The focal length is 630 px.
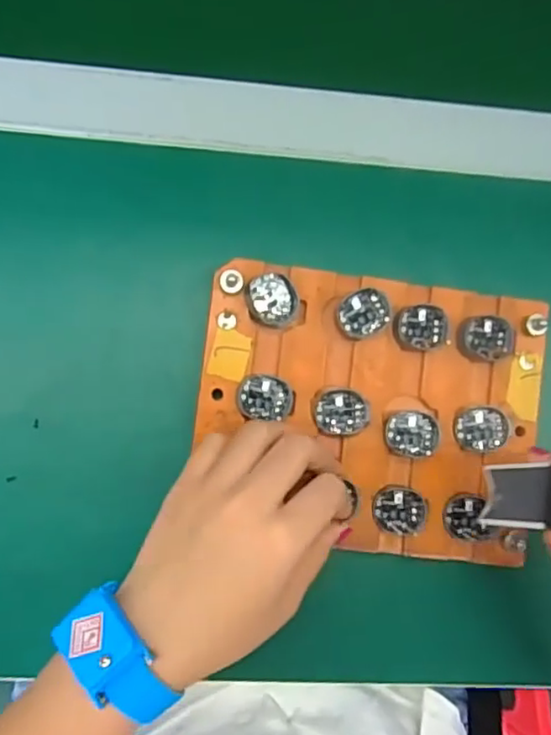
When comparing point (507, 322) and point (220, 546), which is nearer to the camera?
point (220, 546)

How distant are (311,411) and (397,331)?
0.211ft

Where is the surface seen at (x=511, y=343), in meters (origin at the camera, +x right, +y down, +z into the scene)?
(0.132, -0.014, 0.351)

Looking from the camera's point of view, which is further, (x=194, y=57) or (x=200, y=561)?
(x=194, y=57)

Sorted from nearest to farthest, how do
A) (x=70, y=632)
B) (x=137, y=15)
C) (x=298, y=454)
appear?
1. (x=70, y=632)
2. (x=298, y=454)
3. (x=137, y=15)

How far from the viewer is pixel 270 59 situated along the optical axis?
0.88m

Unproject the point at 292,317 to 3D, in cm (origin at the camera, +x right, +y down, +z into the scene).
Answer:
(1.0, -2.8, 34.4)

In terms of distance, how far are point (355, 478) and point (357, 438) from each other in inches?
0.86

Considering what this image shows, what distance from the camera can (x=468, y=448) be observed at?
1.129ft

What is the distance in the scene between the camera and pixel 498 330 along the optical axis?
1.144 ft

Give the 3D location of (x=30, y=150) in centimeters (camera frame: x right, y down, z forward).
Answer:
(-13.8, -12.2, 35.5)

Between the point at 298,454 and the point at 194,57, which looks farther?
the point at 194,57

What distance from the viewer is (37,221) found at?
1.157 feet

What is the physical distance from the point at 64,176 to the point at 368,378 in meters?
0.20

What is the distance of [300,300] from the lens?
0.34m

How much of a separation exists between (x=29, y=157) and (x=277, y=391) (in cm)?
19.2

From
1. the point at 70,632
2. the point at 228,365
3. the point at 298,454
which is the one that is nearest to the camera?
the point at 70,632

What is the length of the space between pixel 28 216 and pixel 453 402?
259 mm

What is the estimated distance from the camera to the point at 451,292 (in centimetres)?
35.2

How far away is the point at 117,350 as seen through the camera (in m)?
0.35

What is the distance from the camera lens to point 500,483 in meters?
0.29

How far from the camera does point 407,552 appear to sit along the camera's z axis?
0.34 m

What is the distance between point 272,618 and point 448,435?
0.14 m
